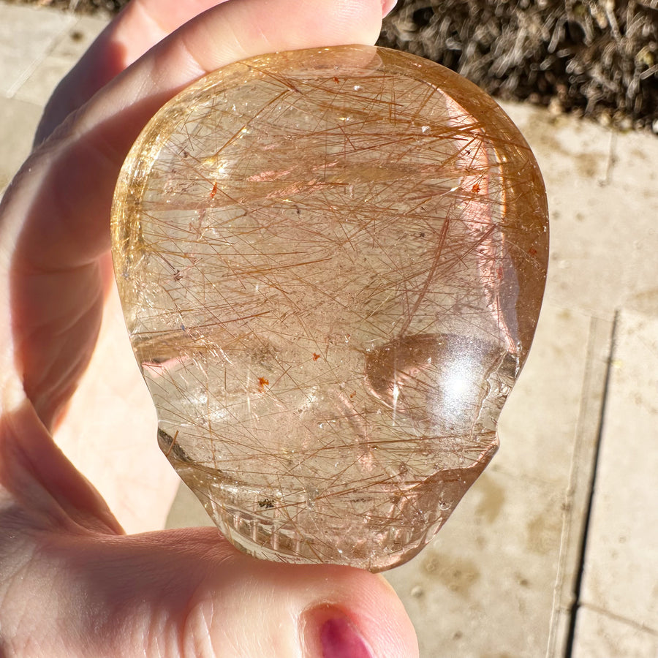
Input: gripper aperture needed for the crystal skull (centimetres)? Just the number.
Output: 6
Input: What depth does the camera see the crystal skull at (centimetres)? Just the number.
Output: 14
